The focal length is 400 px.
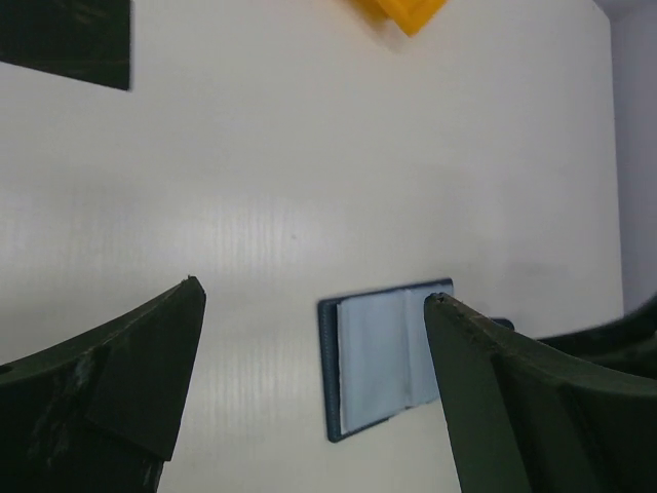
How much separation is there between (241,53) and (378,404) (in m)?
0.27

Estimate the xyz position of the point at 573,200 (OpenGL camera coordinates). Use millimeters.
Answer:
(350, 73, -576)

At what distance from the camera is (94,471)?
82mm

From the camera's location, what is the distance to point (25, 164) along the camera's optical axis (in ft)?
0.61

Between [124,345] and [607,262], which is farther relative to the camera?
[607,262]

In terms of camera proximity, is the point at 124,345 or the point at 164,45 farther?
the point at 164,45

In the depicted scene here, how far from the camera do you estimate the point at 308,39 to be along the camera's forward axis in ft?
0.96

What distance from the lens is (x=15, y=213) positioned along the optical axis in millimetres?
184

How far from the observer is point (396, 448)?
0.33 meters

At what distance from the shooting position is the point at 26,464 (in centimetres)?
6.5

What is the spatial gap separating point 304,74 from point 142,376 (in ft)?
0.81

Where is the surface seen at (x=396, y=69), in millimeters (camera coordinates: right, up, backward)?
(58, 161, -353)

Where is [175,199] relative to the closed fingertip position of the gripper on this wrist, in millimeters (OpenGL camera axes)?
(-83, 48, -79)

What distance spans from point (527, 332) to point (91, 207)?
0.46 m

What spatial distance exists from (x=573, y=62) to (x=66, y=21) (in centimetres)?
66.9

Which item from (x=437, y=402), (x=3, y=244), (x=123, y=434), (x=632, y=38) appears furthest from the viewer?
(x=632, y=38)

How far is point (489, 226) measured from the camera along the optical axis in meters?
0.43

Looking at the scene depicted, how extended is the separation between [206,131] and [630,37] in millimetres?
843

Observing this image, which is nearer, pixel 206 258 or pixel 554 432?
pixel 554 432

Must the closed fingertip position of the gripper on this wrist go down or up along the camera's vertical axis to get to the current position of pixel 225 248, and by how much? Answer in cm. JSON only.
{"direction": "up", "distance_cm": 2.1}

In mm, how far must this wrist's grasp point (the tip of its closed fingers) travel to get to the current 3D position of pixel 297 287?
128

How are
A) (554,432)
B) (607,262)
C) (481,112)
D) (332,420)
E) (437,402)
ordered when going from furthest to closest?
(607,262) → (481,112) → (437,402) → (332,420) → (554,432)

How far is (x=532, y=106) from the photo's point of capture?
51.0 cm

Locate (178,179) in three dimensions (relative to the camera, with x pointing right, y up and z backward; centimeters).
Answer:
(-8.8, 4.2, -23.0)

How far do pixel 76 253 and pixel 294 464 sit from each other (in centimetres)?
18.8

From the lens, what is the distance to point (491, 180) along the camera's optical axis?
17.27 inches

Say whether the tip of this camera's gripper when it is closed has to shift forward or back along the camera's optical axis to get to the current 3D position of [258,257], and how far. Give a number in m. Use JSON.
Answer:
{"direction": "forward", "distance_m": 0.110}
